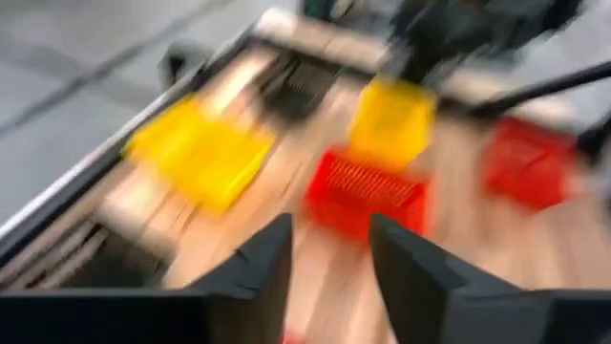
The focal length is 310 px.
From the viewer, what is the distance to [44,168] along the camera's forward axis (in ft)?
4.654

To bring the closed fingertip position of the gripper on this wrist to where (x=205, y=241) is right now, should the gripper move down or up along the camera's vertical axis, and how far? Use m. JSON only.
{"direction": "down", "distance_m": 0.064}

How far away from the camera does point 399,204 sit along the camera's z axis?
44.0 cm

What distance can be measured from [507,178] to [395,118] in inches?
7.86

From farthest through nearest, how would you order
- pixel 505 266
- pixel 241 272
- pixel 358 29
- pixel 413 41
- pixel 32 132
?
pixel 358 29 > pixel 32 132 > pixel 413 41 > pixel 505 266 > pixel 241 272

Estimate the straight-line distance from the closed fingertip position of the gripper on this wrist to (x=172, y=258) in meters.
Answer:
0.312

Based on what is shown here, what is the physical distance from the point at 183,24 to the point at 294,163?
2.452 m

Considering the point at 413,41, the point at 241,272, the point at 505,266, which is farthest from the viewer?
the point at 413,41

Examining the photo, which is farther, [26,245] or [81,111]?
[81,111]

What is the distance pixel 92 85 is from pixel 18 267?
1.899 meters

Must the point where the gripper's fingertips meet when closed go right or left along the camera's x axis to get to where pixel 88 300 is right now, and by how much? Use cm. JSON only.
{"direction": "left", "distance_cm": 3.4}

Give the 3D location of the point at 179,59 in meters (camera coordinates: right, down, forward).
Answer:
(-0.241, -0.215, 0.577)

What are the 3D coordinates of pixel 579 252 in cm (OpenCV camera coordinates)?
(39.9, 11.5, 44.9)

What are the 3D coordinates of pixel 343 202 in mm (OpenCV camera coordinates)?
(52, 40, 448)

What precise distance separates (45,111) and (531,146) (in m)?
2.133

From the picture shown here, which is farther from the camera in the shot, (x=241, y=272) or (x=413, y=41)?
(x=413, y=41)

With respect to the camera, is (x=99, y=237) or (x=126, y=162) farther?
(x=126, y=162)

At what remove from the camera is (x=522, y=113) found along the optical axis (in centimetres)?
63.4

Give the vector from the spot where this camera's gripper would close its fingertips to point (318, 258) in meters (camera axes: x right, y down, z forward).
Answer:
(0.004, 0.087, 0.279)

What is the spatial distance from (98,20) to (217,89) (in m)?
2.431

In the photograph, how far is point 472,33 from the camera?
523 mm

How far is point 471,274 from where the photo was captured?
0.063 metres

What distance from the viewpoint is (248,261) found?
0.224 feet

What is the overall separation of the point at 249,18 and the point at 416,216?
266.6 centimetres

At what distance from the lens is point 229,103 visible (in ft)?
1.798

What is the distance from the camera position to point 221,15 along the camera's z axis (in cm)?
256.6

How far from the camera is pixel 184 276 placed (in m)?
0.350
